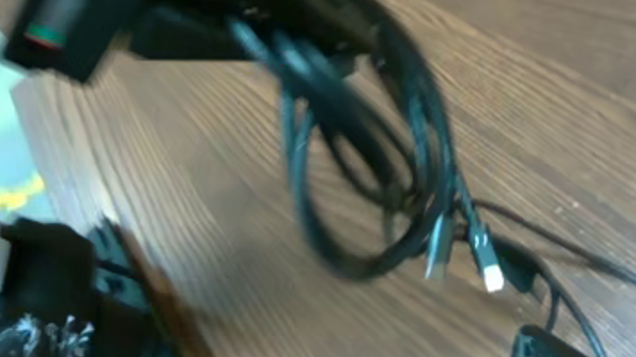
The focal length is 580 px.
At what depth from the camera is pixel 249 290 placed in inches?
18.48

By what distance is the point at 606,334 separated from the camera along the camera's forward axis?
0.35 meters

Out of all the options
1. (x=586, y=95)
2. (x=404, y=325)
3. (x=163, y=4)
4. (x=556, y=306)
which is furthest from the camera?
(x=586, y=95)

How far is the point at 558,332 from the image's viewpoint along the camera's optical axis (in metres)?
0.36

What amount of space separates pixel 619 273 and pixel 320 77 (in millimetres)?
275

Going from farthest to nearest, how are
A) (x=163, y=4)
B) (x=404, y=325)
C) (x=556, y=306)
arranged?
(x=404, y=325) > (x=556, y=306) > (x=163, y=4)

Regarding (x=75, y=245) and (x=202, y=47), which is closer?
(x=202, y=47)

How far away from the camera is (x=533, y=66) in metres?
0.46

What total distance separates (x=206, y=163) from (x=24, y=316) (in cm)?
25.9

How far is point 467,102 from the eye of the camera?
46.9cm

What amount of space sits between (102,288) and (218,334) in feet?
0.36

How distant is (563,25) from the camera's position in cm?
46.7

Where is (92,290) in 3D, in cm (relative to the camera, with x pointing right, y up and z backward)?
(-14.8, -7.3, -37.8)

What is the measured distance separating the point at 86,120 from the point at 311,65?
1.983ft

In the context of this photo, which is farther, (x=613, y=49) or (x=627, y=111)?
(x=613, y=49)

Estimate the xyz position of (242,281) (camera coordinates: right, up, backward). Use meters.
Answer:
(-0.062, -0.083, -0.476)

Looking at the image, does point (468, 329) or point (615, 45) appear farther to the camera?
point (615, 45)

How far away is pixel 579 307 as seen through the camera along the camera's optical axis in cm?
36.0

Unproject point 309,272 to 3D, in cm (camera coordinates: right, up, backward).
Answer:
(-0.7, -7.2, -45.4)

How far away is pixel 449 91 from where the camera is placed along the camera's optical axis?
484 mm

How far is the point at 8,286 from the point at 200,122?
302mm

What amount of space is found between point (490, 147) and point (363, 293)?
14.4 cm

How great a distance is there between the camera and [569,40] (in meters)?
0.46
